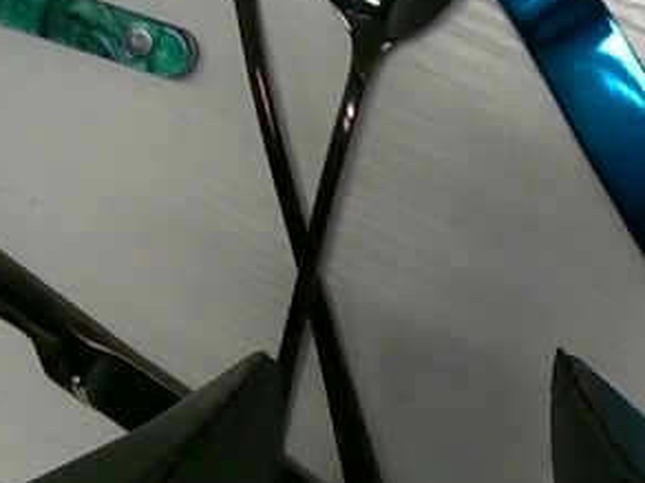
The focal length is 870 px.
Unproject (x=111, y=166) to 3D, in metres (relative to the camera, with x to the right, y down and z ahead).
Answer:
(-0.050, -0.018, 0.220)

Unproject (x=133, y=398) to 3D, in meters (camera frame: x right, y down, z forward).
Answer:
(-0.047, 0.040, 0.225)

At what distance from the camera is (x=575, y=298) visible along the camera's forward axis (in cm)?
19.8

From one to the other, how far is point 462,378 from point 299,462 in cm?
4.8

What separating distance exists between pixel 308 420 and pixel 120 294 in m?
0.057

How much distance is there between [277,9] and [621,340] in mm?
111

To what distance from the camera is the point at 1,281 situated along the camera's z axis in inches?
9.01

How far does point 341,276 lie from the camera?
0.693 ft

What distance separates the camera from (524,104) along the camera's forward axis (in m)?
0.193

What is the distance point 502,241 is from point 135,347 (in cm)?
9.7

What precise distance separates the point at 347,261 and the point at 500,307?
0.125ft

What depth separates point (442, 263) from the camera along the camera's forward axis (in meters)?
0.204

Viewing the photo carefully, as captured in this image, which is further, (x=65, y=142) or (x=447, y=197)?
(x=65, y=142)

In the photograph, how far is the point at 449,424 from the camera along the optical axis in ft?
0.694

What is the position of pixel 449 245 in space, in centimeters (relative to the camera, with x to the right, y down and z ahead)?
(3.0, 0.1, 20.3)

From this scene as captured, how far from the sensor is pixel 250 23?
0.201 meters

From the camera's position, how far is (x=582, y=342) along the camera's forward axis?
0.199 metres

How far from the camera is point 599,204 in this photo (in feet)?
0.631

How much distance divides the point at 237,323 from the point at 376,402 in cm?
4.0

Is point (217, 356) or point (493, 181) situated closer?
point (493, 181)

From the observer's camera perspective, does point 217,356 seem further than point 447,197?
Yes
